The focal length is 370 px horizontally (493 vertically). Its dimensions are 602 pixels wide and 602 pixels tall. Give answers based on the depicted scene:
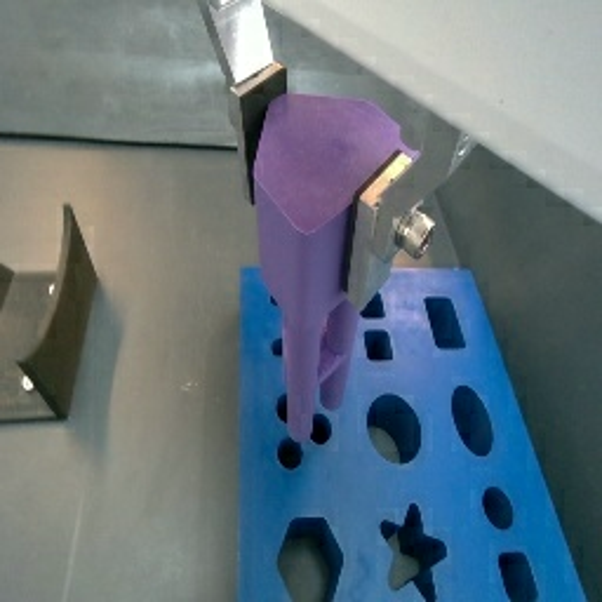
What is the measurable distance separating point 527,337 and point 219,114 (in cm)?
41.1

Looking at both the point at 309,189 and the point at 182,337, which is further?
the point at 182,337

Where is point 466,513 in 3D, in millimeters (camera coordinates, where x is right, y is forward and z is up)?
(123, 259, -114)

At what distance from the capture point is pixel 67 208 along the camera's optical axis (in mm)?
318

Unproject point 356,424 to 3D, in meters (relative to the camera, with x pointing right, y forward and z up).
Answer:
(0.048, 0.282, -0.071)

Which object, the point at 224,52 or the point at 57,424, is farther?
the point at 57,424

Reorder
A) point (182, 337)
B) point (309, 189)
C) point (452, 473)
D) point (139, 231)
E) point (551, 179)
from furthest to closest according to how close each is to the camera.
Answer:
point (139, 231), point (182, 337), point (452, 473), point (309, 189), point (551, 179)

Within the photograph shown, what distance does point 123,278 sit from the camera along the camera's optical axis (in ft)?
1.254

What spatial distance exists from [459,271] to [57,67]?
513 mm

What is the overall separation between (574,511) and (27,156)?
63.7cm

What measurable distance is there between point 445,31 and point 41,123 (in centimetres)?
54.2

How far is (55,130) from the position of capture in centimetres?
46.4

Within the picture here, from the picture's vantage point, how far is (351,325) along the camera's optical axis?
7.41 inches

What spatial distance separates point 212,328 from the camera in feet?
1.200

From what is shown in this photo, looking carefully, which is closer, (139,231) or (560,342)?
(560,342)

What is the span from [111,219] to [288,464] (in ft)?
0.958

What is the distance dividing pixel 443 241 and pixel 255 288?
0.862 ft

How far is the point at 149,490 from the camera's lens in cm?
29.1

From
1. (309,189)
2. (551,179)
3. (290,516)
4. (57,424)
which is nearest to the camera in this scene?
(551,179)

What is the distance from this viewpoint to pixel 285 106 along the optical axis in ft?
0.453

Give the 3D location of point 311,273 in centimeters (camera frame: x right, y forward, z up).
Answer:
(0.6, 12.8, 0.7)

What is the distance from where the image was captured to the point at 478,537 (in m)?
0.252

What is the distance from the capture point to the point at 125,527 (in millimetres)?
277
